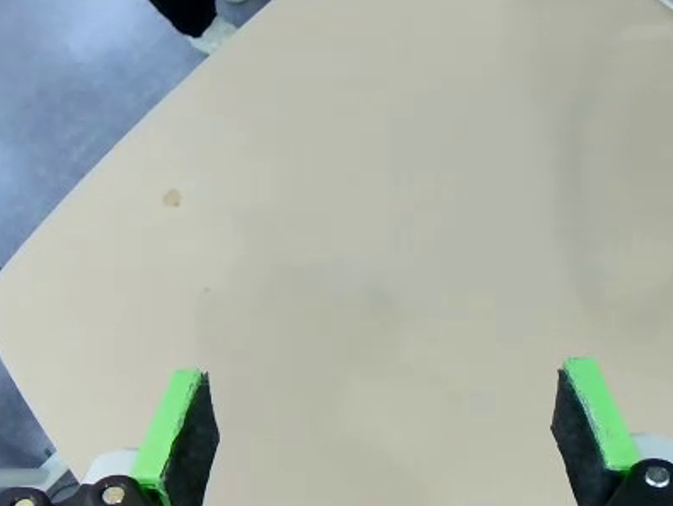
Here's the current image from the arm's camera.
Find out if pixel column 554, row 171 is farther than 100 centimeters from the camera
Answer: no
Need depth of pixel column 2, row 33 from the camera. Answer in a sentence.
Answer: The estimated depth of pixel column 2, row 33 from the camera is 199.8 centimeters.
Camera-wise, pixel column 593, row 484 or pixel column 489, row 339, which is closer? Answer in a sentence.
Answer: Depth-wise, of pixel column 593, row 484 and pixel column 489, row 339, the nearer is pixel column 593, row 484.
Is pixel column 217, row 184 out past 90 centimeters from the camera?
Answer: no
